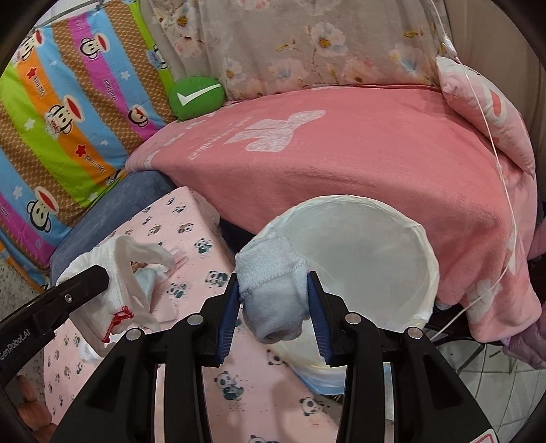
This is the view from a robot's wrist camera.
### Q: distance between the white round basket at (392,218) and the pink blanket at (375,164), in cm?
10.5 centimeters.

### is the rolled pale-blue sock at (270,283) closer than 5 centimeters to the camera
No.

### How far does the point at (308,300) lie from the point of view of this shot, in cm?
10.5 centimeters.

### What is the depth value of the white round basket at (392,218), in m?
0.266 meters.

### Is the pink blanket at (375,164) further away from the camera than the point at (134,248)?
Yes.

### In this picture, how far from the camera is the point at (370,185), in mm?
309 millimeters.

